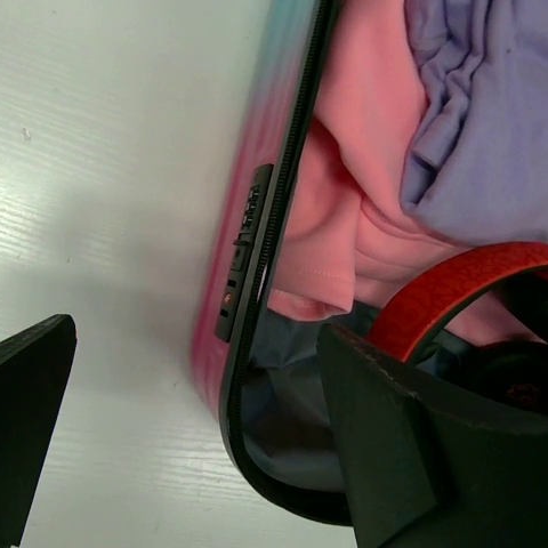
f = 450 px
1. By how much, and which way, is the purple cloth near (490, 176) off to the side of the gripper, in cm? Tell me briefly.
The left/right gap between the gripper fingers and the purple cloth near (490, 176) measures 15.3cm right.
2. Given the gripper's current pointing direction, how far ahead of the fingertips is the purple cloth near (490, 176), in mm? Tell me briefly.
The axial distance from the jaws to the purple cloth near (490, 176) is 112mm.
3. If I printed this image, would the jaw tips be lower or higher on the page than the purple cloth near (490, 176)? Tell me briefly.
The jaw tips are lower in the image.
